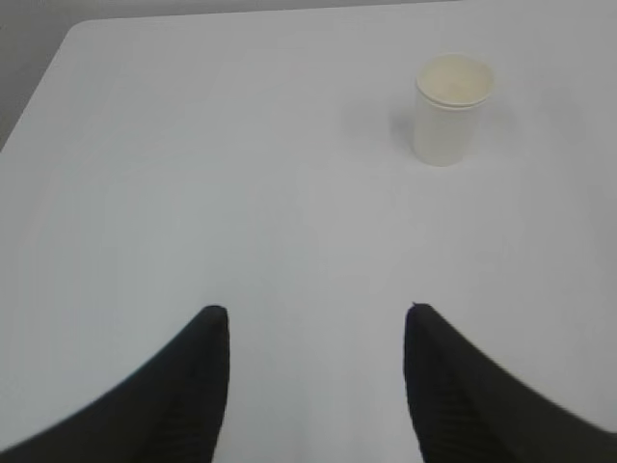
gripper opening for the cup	5.9 cm.
